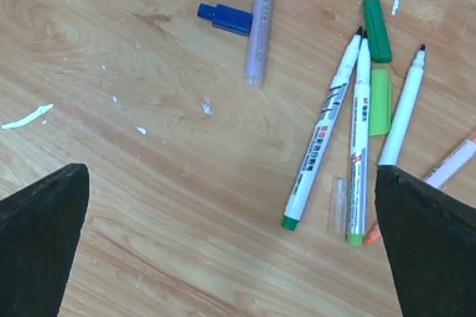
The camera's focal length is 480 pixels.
Horizontally, relative to the white black-tipped pen at (402, 104), is the orange pen at (474, 144) left or right in the picture?
right
Would the fingertips end up short of the white black-tipped pen at (402, 104) if the gripper moved forward exactly 5 cm?
yes
